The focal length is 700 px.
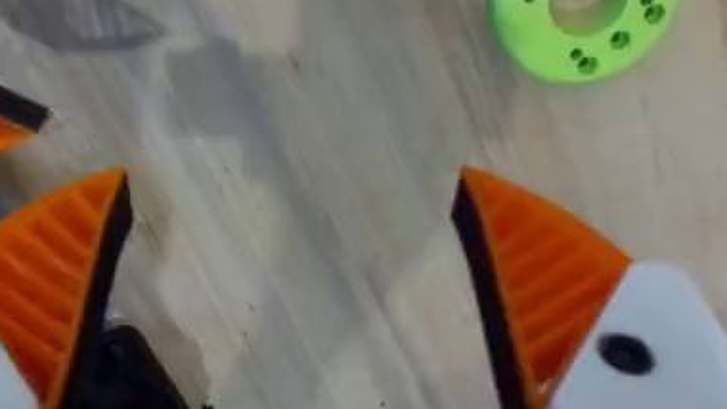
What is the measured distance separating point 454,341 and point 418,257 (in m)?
0.070

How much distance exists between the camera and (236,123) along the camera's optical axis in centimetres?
38.9

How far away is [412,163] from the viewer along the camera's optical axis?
40.8cm

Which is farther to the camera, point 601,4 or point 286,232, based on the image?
point 286,232

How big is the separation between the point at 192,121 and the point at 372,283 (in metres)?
0.152

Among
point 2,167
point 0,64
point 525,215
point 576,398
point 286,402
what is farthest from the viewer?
point 286,402

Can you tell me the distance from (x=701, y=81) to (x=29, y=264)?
367mm

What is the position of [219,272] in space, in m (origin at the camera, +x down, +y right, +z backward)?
(0.043, -0.091, -0.435)

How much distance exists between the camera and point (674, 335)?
131 mm

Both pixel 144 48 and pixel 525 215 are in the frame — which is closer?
pixel 525 215

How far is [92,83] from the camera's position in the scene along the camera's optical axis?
37.2cm

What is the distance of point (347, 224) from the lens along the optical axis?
0.424 meters

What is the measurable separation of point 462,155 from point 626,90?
3.65 inches

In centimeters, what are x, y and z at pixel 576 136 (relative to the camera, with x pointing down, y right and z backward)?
(-3.8, 11.7, -40.7)

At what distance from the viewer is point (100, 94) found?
375mm

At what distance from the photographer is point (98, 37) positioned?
36.0cm

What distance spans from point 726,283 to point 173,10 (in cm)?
36.9

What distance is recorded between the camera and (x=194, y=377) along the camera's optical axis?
18.61 inches

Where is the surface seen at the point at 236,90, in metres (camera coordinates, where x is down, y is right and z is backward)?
(-0.063, -0.071, -0.380)

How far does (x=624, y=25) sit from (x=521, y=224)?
0.234 meters

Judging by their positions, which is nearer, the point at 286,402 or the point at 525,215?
the point at 525,215

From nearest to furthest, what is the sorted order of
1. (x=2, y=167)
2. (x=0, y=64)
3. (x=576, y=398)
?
(x=576, y=398) < (x=0, y=64) < (x=2, y=167)

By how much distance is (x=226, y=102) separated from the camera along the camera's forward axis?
0.383m
